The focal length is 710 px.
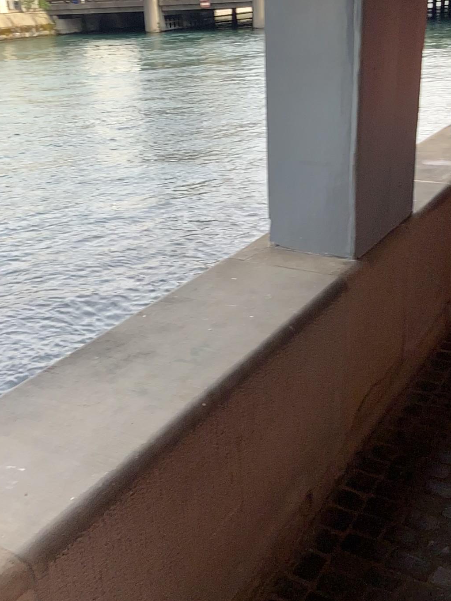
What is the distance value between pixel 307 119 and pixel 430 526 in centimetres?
129

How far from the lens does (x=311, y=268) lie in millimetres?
2183

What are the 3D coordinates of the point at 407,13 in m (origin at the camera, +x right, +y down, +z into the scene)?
(0.55, -0.87, 2.11)

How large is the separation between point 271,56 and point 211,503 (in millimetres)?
1406

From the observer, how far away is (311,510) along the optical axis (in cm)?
209

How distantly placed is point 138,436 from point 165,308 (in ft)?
2.05

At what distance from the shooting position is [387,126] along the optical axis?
220 centimetres

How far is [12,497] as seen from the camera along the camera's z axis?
1244mm

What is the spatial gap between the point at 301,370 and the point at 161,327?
0.38 m

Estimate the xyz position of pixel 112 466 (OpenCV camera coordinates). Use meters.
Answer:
(-0.21, 0.31, 1.31)

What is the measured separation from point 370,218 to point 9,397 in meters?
1.26

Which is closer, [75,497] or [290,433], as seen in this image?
[75,497]

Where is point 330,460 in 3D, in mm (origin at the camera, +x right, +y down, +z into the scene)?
(320, 486, 2177)

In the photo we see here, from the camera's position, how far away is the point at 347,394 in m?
2.19

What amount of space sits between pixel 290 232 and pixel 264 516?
960mm

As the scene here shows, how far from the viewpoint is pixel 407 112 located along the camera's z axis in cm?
227

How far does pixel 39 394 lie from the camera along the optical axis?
5.25 feet

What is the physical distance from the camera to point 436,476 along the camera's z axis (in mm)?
2340

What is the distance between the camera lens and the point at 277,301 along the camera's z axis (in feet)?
6.43
